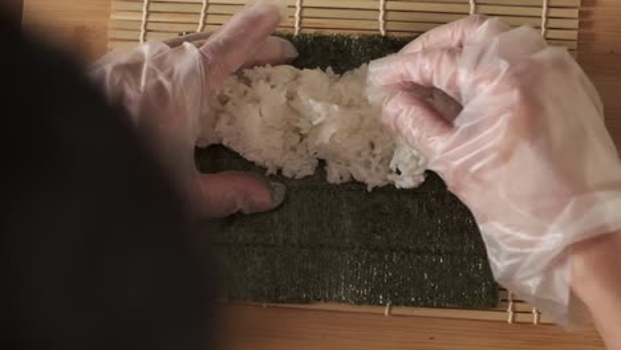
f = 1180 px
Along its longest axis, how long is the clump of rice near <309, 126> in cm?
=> Roughly 12 centimetres
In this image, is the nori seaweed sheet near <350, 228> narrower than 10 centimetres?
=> No
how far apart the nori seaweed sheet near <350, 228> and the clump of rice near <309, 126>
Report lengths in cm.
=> Roughly 6 centimetres
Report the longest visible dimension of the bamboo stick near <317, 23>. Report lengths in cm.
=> Roughly 27 centimetres
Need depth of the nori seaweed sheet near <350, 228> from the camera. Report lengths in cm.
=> Roughly 67 centimetres
